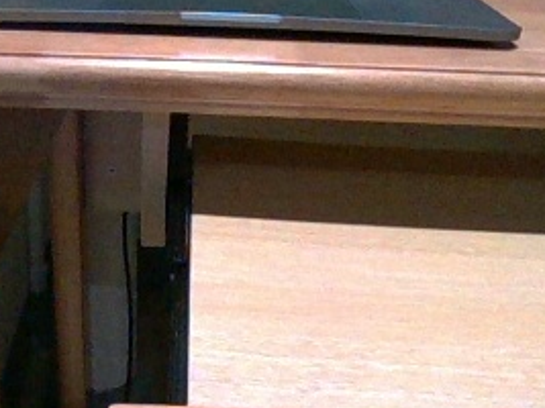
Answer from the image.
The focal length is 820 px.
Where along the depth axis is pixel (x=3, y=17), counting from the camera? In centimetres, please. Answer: It's 40.6 cm away.
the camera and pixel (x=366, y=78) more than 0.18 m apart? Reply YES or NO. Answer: YES
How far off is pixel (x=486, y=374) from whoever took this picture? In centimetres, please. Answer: Pixel (x=486, y=374) sits about 31.4 cm away.
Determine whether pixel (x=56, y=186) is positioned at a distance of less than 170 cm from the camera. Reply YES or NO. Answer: YES
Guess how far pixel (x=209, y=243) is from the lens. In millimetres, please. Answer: That's 390 mm.
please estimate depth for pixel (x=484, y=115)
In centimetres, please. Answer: Approximately 40.2 cm.
